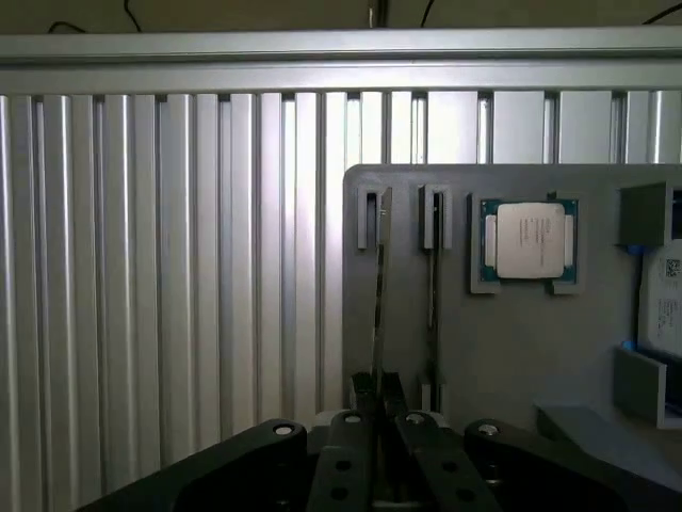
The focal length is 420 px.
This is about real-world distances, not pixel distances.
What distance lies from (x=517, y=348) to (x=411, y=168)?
0.409ft

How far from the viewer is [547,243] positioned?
23.3 centimetres

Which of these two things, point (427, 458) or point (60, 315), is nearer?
point (427, 458)

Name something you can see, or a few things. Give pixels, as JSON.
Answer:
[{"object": "ram", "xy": [379, 288]}]

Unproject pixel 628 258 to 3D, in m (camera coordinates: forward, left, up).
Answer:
(0.245, -0.170, 0.001)

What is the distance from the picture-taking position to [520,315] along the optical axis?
0.249 m

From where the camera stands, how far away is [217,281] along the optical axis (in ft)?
0.862

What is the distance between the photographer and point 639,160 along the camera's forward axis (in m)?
0.248

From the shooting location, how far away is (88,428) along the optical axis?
0.884 feet

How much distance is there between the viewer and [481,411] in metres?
0.252

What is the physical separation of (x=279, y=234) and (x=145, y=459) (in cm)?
16.9

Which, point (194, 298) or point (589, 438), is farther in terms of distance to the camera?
point (194, 298)

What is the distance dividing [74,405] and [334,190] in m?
0.218

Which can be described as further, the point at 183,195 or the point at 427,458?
the point at 183,195

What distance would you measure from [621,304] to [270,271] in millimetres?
212

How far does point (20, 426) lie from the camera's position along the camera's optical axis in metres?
0.272

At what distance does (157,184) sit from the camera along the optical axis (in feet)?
0.865

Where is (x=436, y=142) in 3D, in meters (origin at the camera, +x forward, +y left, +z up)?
(0.253, -0.058, 0.071)
